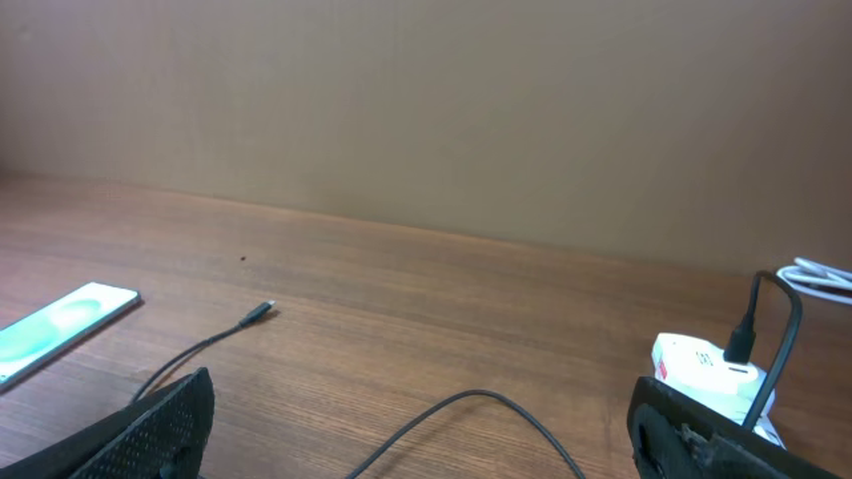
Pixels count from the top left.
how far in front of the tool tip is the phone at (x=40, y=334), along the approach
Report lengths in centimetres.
23.6 centimetres.

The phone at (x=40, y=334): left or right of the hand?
Left.

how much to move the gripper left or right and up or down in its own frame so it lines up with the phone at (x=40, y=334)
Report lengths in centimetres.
34.1 centimetres left, 16.5 centimetres down.

